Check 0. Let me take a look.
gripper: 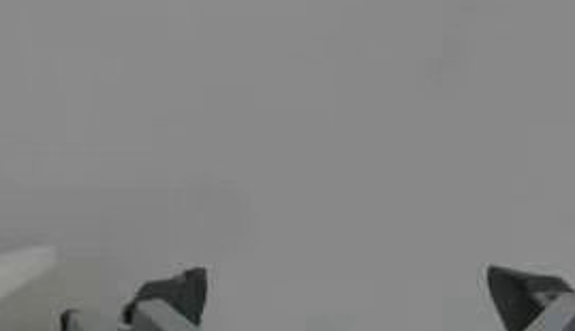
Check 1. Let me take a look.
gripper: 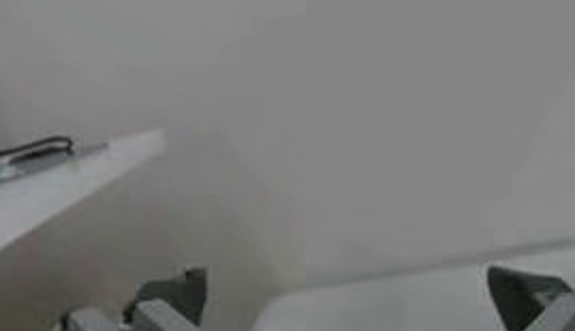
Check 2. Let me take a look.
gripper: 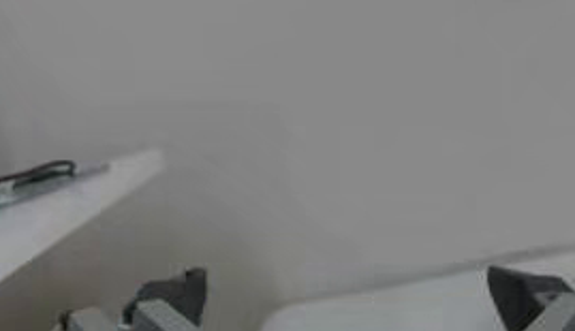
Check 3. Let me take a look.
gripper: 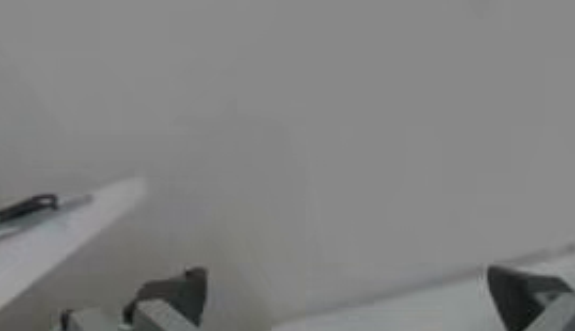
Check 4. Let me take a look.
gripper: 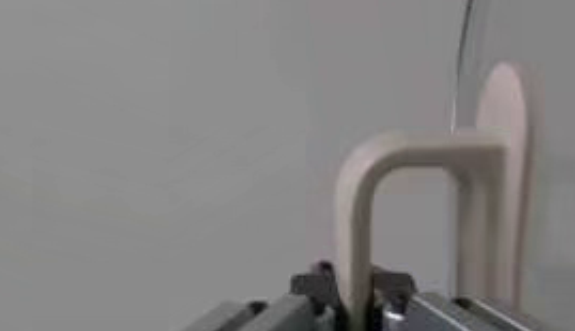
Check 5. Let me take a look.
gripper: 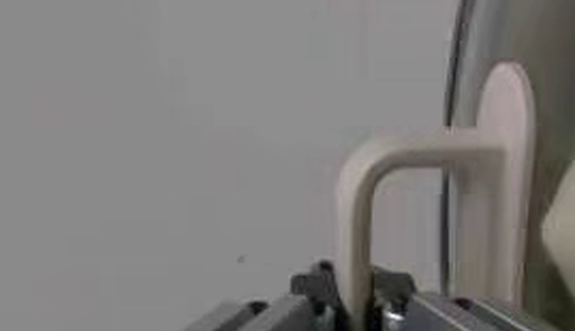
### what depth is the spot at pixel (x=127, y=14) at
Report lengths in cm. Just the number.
47.6

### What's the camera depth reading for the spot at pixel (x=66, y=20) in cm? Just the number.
47.8

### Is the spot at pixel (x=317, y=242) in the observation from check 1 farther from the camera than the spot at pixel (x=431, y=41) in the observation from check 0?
Yep.

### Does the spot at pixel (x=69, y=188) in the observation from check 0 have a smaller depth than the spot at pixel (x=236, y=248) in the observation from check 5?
Nope.

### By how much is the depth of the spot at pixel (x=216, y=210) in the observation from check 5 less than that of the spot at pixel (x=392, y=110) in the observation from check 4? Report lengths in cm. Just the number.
9.2

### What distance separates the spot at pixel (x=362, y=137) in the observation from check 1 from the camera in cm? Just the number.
72.9

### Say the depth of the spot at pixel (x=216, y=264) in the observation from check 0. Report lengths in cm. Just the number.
72.3

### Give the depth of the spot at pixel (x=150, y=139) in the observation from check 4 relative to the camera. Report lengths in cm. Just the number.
63.9

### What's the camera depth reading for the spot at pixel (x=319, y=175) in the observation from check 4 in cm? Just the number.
61.7

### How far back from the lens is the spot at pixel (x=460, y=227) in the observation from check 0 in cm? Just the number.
68.8

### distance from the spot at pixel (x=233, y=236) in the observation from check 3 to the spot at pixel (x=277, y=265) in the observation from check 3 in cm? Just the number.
5.8

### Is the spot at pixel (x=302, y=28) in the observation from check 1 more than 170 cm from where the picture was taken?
Nope.

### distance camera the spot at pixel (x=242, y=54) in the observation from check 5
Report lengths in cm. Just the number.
48.1

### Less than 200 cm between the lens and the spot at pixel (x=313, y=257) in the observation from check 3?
Yep.

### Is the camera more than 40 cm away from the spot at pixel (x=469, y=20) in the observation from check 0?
Yep.

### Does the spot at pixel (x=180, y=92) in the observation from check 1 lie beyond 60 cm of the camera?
Yep.

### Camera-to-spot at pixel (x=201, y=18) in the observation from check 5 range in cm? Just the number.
47.7

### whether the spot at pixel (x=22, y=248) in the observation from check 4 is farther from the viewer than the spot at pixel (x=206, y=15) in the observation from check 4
Yep.

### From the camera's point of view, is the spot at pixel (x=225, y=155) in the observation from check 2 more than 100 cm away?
Nope.

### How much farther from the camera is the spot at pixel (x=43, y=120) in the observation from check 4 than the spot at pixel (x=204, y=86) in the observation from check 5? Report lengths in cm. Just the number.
17.8

